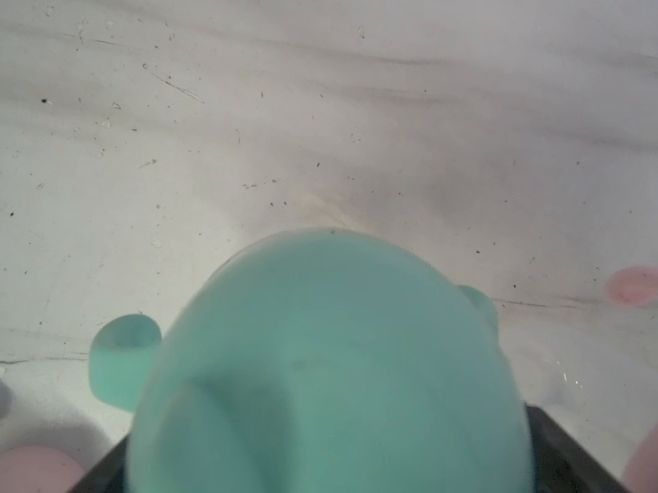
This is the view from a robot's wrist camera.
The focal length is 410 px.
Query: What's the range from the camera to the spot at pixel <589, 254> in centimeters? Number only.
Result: 24.2
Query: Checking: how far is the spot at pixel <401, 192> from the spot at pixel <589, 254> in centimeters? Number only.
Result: 11.9
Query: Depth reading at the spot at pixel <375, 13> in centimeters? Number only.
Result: 23.5
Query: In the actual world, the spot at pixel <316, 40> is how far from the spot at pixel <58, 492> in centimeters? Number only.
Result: 25.3
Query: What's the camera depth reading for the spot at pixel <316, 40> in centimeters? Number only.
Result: 23.3
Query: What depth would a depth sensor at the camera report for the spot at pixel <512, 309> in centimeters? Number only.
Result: 23.8
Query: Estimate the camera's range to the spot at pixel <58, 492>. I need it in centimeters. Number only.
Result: 20.9
